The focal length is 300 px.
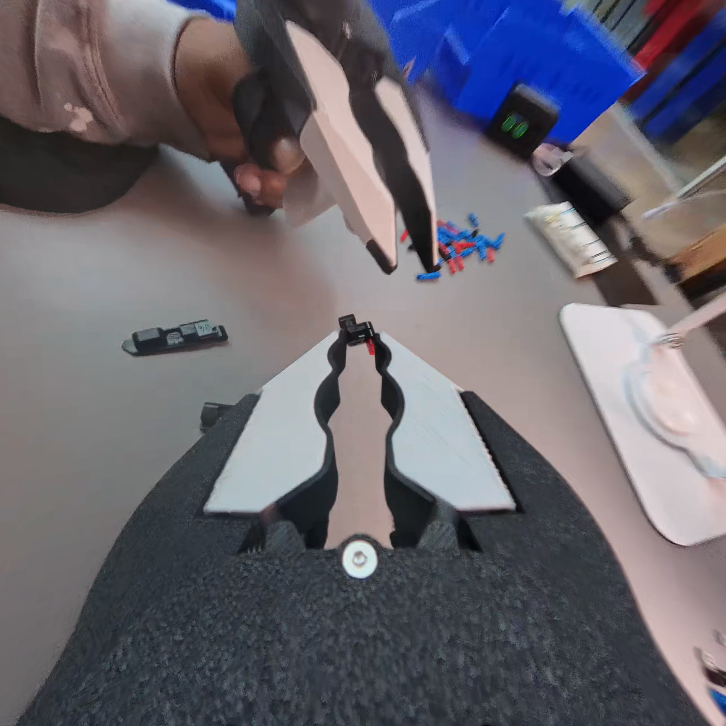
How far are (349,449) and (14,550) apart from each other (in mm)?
152

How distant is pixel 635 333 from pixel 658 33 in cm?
541.5

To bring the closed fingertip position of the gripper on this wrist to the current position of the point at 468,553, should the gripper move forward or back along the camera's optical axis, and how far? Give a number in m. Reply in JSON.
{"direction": "back", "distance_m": 0.100}

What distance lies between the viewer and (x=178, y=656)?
0.041m

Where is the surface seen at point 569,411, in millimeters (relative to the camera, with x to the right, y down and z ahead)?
(180, 42, 265)

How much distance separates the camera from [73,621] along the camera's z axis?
123mm

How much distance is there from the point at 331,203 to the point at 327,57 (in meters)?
0.059

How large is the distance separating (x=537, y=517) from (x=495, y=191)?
16.84 inches

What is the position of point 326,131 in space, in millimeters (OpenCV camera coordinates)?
(-14, -90, 118)

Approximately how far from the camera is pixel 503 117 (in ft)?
1.362

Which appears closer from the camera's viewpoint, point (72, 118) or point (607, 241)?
point (72, 118)

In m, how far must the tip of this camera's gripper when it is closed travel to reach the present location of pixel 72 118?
0.228

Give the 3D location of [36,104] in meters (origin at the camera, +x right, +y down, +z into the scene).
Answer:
(-0.192, -0.152, 0.179)

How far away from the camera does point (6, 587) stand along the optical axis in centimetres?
12.2

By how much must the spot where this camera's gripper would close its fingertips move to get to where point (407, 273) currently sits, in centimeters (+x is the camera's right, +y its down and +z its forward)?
(4.0, -6.5, 12.0)

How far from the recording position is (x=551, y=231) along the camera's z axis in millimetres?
366

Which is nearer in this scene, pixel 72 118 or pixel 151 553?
pixel 151 553

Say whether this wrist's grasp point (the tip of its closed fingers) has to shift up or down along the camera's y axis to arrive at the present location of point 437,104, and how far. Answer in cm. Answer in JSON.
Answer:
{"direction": "up", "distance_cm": 35.5}

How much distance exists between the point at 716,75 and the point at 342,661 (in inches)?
208.36

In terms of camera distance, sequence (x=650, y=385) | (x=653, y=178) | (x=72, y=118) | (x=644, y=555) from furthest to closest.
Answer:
(x=653, y=178) > (x=650, y=385) > (x=644, y=555) > (x=72, y=118)

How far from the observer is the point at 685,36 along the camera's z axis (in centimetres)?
311.0

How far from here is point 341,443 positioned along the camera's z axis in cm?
19.1

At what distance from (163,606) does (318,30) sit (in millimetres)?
204

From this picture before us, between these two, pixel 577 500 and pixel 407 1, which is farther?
pixel 407 1

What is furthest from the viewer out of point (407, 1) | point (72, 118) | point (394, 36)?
point (407, 1)

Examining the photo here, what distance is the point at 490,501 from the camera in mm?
65

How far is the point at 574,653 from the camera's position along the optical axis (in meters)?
0.042
